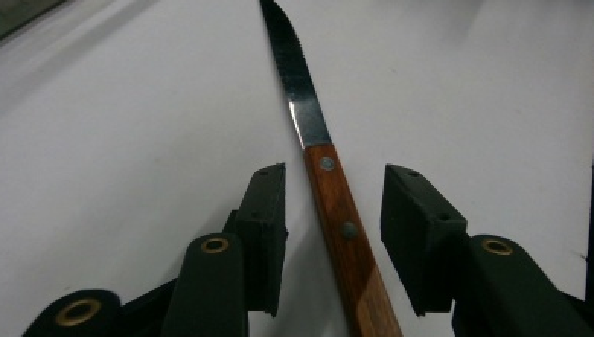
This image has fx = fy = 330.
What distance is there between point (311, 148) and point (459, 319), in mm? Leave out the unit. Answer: 72
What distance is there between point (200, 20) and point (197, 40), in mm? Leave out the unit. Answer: 14
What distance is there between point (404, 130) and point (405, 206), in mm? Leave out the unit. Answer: 78
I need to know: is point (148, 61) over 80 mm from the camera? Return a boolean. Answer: true
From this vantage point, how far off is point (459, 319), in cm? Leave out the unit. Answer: 6.8
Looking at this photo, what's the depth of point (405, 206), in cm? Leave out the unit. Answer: 8.1
